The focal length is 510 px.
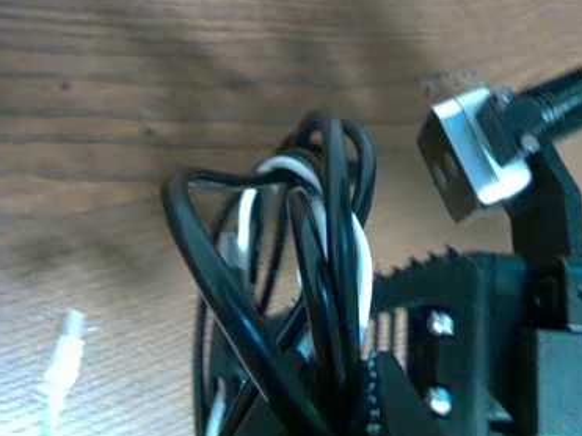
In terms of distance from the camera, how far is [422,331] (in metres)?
0.139

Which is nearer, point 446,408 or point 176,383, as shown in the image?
point 446,408

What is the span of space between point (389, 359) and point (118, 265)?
0.607 feet

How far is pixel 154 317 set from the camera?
252 millimetres

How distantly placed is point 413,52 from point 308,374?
0.333m

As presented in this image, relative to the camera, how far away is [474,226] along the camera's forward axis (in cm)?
39.6

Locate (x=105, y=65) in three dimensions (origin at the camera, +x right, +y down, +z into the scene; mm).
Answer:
(-87, -73, 249)

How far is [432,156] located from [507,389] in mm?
90

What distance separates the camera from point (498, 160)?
0.162m

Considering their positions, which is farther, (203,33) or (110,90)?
(203,33)

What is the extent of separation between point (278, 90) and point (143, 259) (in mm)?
125

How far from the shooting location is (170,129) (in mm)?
264

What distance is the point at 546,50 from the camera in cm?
48.8

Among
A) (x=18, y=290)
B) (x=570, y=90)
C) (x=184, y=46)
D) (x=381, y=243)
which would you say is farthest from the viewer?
(x=381, y=243)

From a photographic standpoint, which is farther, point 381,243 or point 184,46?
point 381,243

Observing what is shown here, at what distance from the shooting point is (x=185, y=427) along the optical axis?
257 millimetres

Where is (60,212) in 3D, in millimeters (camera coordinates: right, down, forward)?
(-100, -3, 233)

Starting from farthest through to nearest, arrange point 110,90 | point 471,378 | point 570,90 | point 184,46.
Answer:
point 184,46 → point 110,90 → point 570,90 → point 471,378

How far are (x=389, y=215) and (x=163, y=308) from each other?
0.534ft

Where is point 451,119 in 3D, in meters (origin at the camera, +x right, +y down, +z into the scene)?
(0.055, -0.034, 0.170)

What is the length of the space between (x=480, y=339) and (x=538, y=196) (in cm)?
6.2

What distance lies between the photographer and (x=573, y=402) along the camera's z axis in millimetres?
118

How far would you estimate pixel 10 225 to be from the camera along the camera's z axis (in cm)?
22.3
